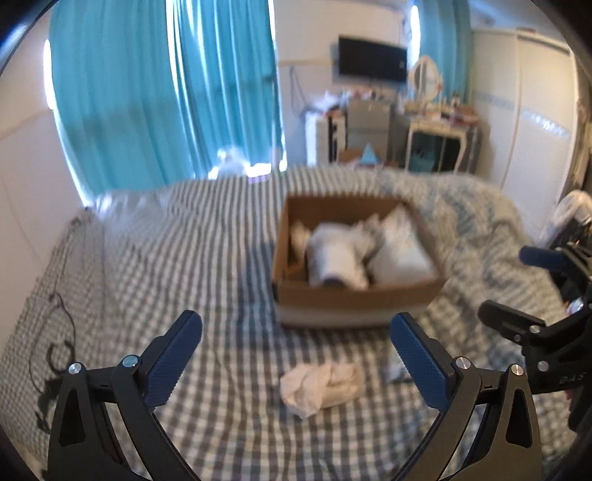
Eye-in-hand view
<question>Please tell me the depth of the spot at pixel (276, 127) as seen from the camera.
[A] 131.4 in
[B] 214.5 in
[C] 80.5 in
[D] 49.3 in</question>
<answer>C</answer>
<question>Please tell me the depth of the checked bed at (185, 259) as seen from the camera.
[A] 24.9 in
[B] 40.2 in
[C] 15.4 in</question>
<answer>C</answer>
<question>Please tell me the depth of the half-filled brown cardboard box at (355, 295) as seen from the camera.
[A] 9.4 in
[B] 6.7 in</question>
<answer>A</answer>
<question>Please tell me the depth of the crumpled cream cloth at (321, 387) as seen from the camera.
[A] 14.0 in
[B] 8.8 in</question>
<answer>B</answer>
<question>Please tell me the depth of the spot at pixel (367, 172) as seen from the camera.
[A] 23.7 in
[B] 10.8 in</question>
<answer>A</answer>
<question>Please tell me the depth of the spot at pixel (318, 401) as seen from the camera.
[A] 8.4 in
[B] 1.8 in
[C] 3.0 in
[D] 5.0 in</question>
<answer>A</answer>
